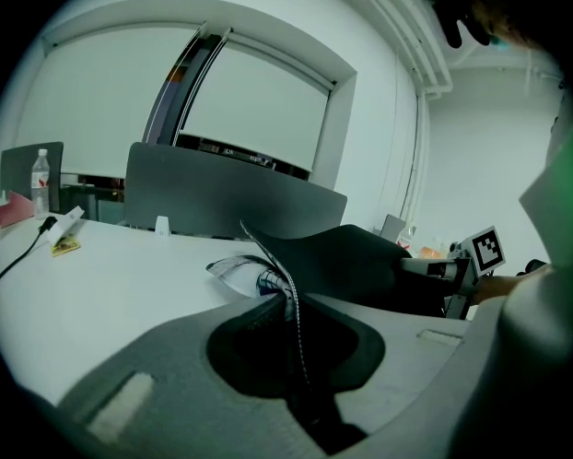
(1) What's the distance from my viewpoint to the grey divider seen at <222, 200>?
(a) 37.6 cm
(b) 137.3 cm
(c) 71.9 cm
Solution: (a)
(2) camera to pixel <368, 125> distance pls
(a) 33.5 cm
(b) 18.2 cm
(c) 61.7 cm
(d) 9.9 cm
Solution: (c)
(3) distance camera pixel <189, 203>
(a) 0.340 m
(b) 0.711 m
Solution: (a)
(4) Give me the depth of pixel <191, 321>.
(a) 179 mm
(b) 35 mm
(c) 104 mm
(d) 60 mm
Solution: (d)
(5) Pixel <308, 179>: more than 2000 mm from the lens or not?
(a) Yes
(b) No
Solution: (b)
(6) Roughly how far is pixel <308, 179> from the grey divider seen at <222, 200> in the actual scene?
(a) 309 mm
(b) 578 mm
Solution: (b)
